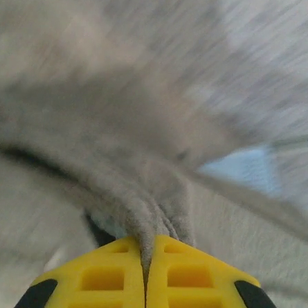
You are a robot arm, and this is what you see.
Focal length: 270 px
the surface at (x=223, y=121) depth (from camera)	79.6 cm
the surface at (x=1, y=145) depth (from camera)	30.5 cm
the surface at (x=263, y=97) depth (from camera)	67.9 cm
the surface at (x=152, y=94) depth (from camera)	56.8 cm
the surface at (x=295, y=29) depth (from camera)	48.2 cm
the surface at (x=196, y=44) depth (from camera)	53.4 cm
